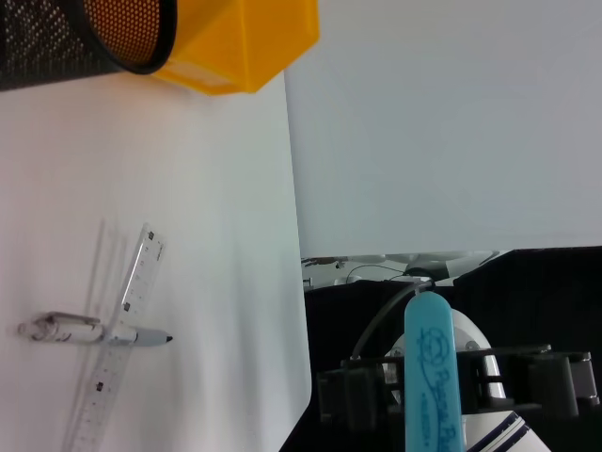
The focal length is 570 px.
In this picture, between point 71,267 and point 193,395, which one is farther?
point 193,395

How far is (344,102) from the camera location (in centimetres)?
76.5

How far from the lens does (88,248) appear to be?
0.35 meters

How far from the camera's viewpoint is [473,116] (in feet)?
2.38

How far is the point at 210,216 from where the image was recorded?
0.52 meters

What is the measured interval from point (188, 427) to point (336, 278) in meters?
1.64

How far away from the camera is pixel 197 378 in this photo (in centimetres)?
47.8

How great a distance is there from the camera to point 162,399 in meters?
0.42

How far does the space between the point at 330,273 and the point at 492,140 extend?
1.50 meters

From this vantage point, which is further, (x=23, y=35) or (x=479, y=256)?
(x=479, y=256)

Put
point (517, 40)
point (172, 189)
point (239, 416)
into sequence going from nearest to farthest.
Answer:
point (172, 189)
point (239, 416)
point (517, 40)

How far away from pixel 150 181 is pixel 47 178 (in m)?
0.11

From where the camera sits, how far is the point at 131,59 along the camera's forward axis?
0.25 m

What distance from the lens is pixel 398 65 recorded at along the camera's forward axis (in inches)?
29.17

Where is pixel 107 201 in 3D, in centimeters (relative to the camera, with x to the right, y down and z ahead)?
(-12.1, -1.7, 37.5)

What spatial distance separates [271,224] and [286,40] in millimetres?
266

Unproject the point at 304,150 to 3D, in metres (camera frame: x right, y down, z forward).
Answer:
(0.014, -0.107, 0.787)

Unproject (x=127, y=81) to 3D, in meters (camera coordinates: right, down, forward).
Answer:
(-0.118, -0.104, 0.408)

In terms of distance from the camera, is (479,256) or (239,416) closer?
(239,416)

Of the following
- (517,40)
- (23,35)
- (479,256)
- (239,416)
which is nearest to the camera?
(23,35)

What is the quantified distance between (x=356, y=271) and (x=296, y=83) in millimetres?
1497

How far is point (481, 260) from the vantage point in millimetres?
2022

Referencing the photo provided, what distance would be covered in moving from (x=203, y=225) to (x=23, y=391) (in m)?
0.23
